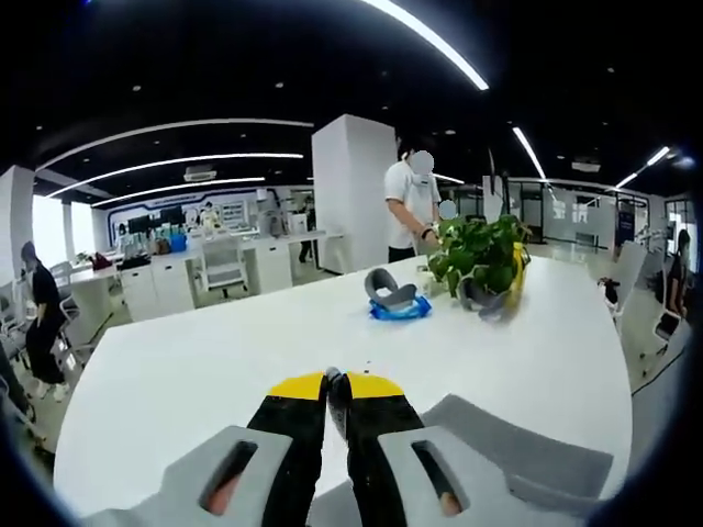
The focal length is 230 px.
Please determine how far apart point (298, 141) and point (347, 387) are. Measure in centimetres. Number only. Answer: 528.1
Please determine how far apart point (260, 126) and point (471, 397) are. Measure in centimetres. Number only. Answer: 461.3
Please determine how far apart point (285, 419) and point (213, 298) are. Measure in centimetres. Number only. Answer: 302.4
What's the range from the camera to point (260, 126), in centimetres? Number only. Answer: 353.1
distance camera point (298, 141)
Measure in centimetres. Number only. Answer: 446.9
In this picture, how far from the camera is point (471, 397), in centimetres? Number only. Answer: 30.5
